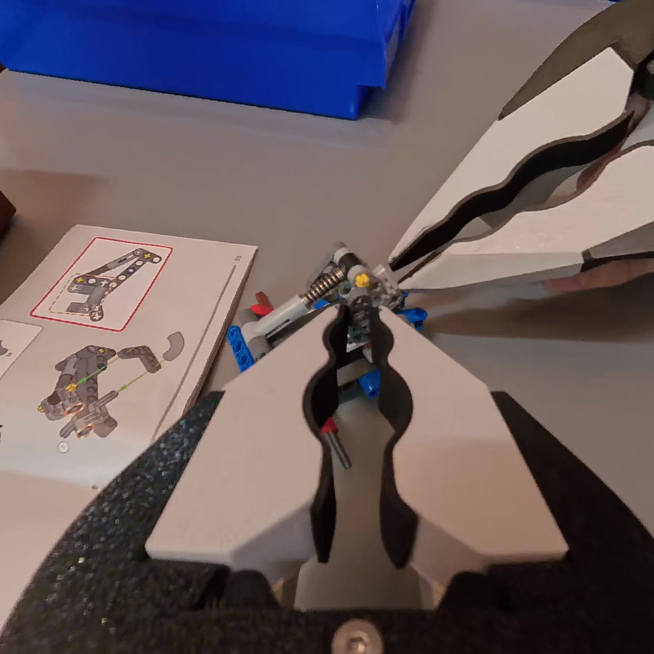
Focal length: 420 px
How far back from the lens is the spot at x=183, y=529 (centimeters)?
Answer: Depth: 6.7 cm.
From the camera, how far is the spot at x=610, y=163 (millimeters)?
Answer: Approximately 134 mm.
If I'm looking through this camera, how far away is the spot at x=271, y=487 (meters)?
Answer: It's about 0.073 m away.
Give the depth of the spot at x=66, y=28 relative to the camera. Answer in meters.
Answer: 0.303 m, roughly.
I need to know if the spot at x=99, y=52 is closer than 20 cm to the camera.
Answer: No.
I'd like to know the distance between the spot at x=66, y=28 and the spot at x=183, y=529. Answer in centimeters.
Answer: Estimated: 35.4 cm.
